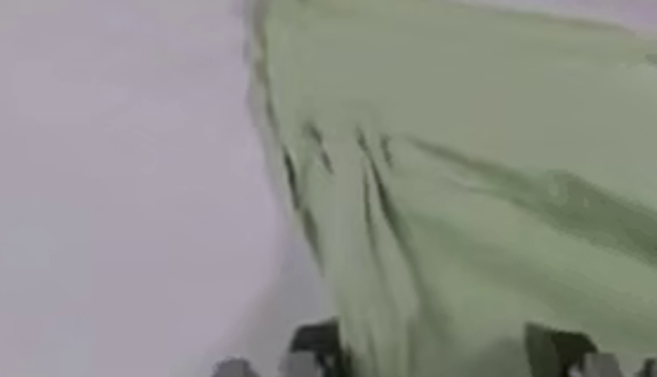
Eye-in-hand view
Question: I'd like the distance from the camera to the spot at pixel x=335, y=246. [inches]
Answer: around 10.5 in

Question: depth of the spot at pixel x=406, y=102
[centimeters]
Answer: around 36.4 cm

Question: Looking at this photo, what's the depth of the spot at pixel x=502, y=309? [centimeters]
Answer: around 26.7 cm

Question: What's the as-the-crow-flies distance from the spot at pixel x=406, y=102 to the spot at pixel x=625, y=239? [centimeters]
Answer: around 11.8 cm

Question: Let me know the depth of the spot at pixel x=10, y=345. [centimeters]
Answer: around 21.9 cm

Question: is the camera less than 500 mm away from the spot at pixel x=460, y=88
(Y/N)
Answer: Y

